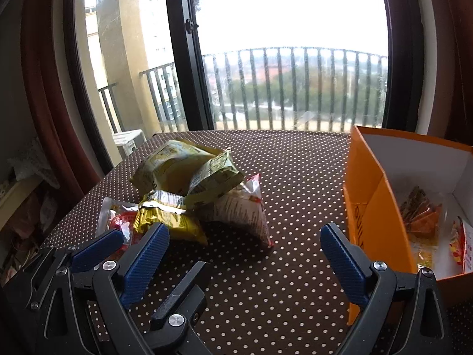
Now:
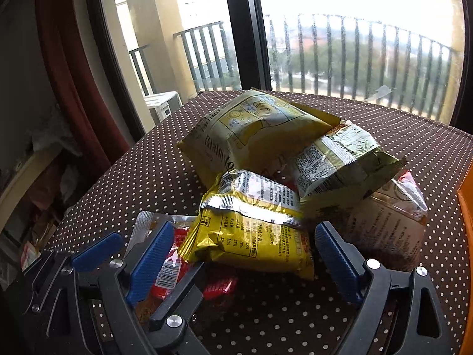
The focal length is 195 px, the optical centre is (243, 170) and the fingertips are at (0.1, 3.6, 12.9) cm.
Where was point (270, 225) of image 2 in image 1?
[175, 214]
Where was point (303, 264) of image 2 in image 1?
[197, 233]
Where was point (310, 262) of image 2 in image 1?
[202, 234]
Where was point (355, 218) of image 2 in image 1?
[217, 207]
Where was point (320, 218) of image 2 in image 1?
[195, 208]
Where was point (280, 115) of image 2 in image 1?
[182, 155]
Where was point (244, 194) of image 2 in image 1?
[159, 200]
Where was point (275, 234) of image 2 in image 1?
[178, 218]
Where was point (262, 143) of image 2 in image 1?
[174, 172]
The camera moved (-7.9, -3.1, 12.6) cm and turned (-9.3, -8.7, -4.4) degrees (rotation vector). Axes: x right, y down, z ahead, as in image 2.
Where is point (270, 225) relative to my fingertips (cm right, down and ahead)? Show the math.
In image 1: (175, 214)
Lens distortion: too large to triangulate
Depth ~ 11.9 cm
Right of the camera = (x - centre x) * depth / focal length = (270 - 243) * 11.9 / 195 = 1.6 cm
Down from the camera = (y - centre y) * depth / focal length = (225 - 170) * 11.9 / 195 = 3.4 cm
From the fingertips = (right, down, depth) - fingertips = (1.6, 3.4, 11.9) - (0.1, 3.6, 12.9) = (1.5, -0.2, -1.0) cm
Between the fingers? yes
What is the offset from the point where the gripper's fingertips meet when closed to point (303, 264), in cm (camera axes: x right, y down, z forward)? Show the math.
In image 1: (197, 233)
Lens distortion: too large to triangulate
Depth ~ 11.5 cm
Right of the camera ~ 4.0 cm
Down from the camera ~ 6.3 cm
From the fingertips = (right, down, depth) - fingertips = (4.0, 6.3, 11.5) - (0.1, 3.6, 12.9) = (3.9, 2.7, -1.4) cm
Between the fingers? no
